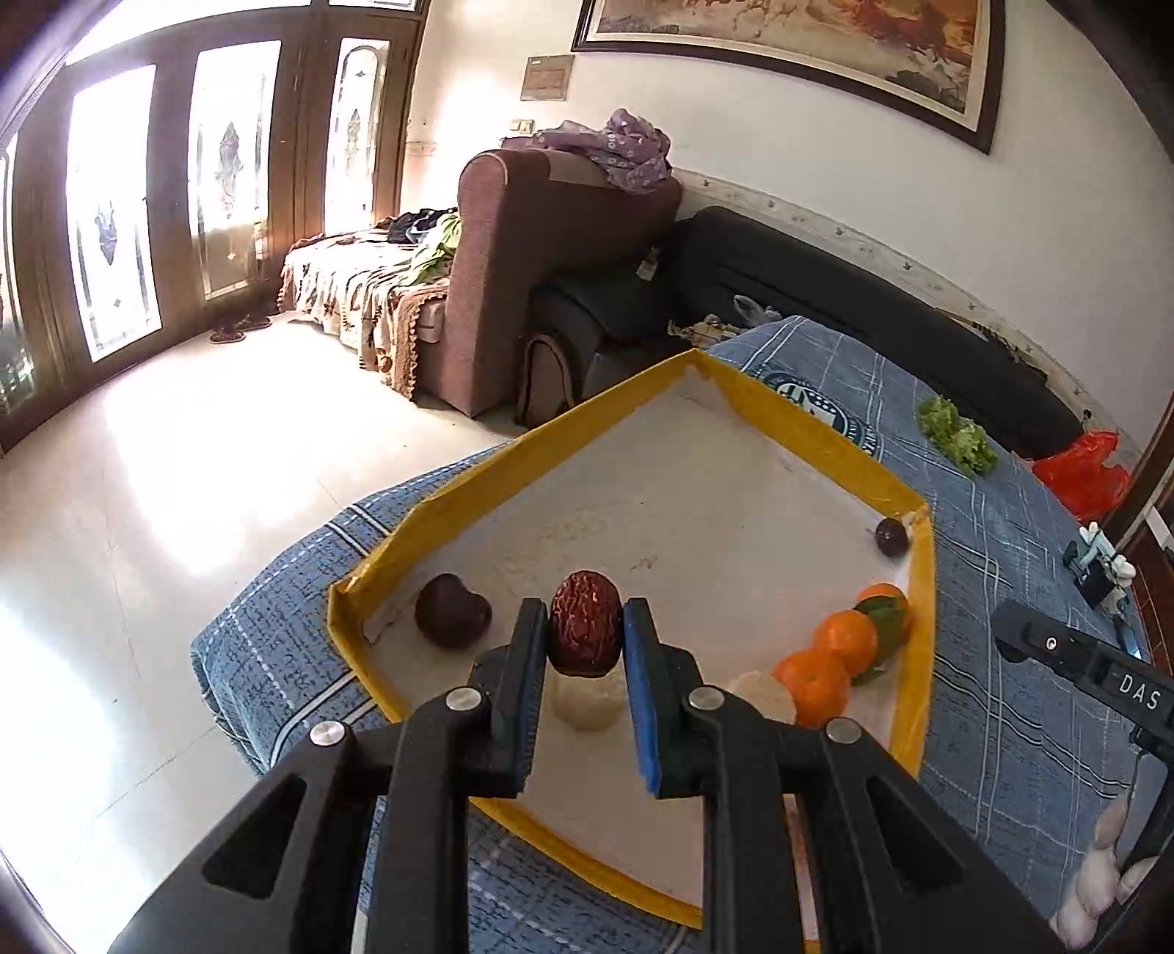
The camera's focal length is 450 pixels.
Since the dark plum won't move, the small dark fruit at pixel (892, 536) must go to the left in the image to meet it.
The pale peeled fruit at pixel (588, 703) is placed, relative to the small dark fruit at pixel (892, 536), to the left in this shot.
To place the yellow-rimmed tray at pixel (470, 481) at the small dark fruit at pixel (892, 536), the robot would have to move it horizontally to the right in the image.
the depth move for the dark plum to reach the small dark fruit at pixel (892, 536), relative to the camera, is farther
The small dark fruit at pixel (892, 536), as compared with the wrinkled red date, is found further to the right in the image.
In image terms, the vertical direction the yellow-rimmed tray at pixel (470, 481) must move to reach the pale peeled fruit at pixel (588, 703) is down.
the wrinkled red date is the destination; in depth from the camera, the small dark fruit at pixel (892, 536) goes closer
